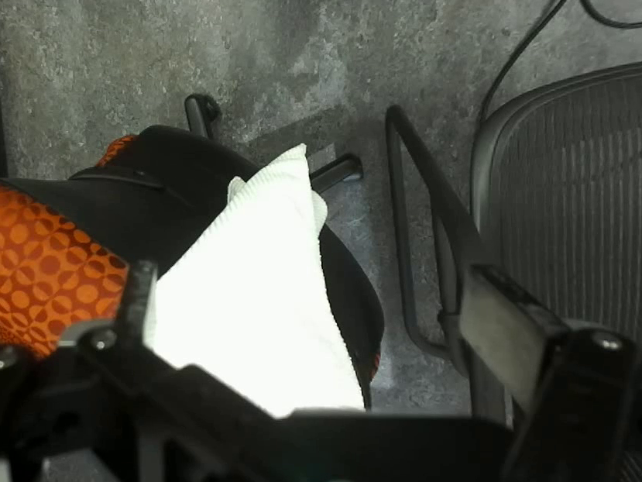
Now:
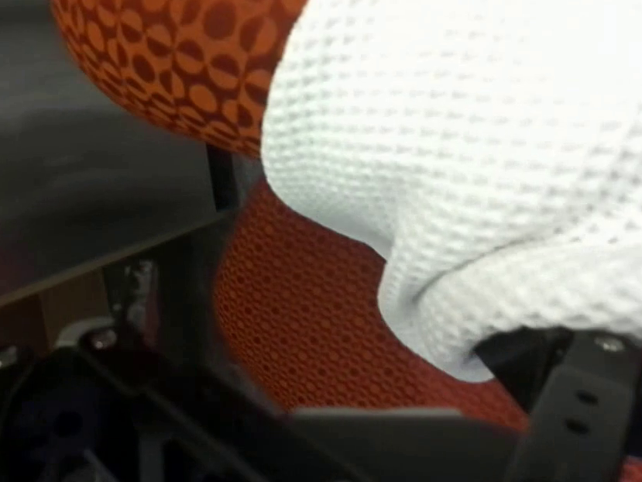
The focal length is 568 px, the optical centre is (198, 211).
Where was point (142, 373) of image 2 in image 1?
on the gripper
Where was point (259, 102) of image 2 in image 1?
hidden
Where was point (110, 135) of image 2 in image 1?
out of view
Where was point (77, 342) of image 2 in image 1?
on the gripper
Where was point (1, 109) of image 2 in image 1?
out of view
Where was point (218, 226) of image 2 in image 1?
out of view
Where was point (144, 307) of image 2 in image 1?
on the gripper
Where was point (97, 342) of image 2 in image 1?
on the gripper
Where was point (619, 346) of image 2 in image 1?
on the gripper
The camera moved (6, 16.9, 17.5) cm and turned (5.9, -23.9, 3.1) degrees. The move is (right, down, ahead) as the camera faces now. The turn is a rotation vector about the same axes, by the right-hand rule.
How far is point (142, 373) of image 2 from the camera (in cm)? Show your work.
In image 1: it moves with the camera, so can't triangulate
Depth by eye ~ 10.0 cm
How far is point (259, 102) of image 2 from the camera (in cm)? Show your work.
In image 1: hidden, so can't triangulate
Depth by eye ~ 18.0 cm
